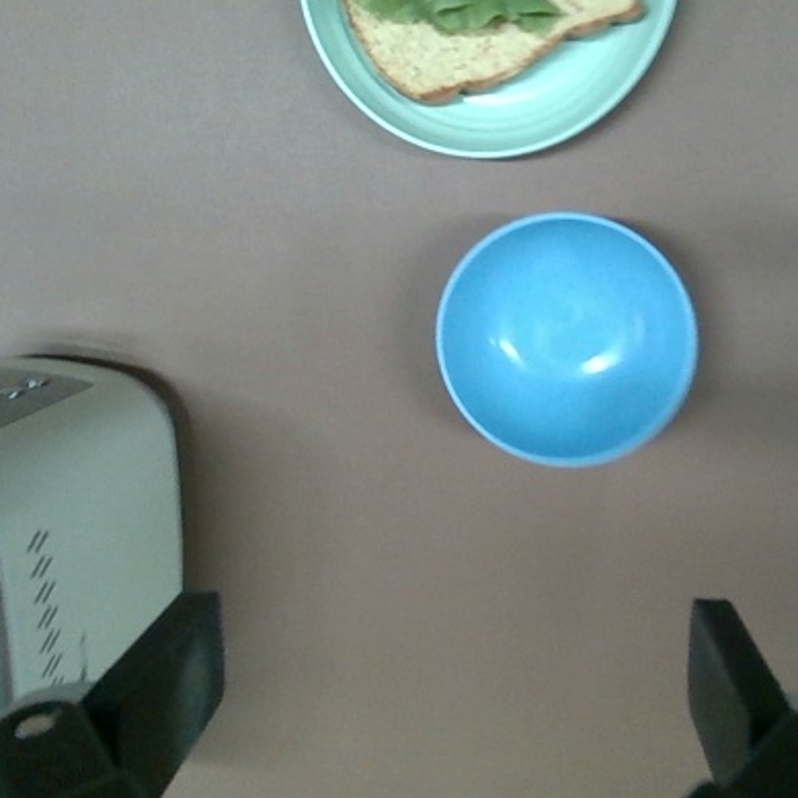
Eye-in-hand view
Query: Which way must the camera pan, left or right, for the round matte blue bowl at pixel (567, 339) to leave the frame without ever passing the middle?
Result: Left
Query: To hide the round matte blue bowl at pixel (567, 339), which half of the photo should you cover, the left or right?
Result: Right
